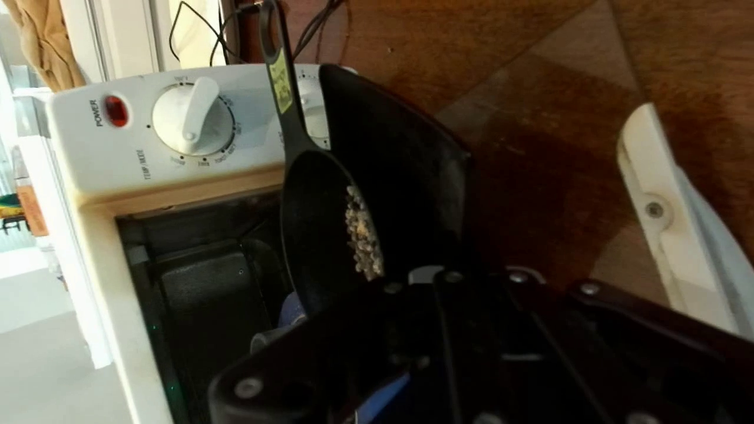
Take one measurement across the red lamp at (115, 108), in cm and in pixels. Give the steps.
Real size ≈ 1.6 cm
Endpoints: (113, 95), (119, 126)
Apparent size = √((119 − 113)² + (126 − 95)²) = 32 px
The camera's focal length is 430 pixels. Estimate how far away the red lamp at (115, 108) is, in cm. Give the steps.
Depth = focal length × real size / apparent size = 430 × 1.6 / 32 = 21.5 cm
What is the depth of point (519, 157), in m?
0.240
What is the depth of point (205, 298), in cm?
43.5
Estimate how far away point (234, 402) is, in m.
0.080
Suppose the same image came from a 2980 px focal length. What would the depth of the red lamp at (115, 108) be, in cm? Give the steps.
Depth = focal length × real size / apparent size = 2980 × 1.6 / 32 = 149.0 cm
